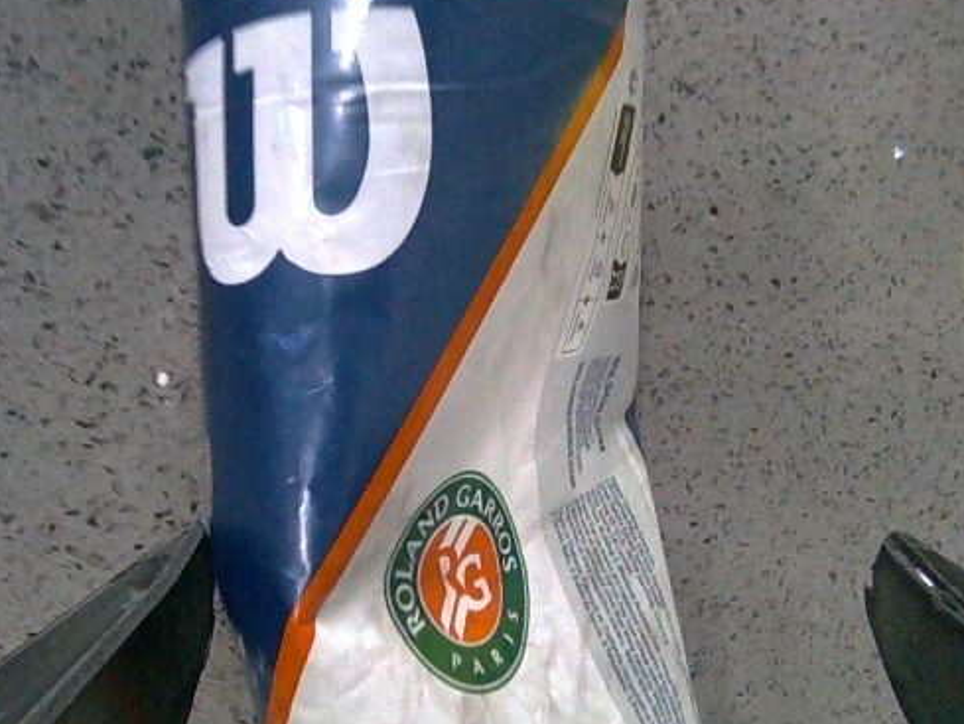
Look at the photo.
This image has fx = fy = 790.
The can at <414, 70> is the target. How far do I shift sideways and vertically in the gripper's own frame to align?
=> Move 1.3 centimeters left and 5.6 centimeters up.
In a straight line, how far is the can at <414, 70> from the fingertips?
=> Distance is 5.9 centimeters.
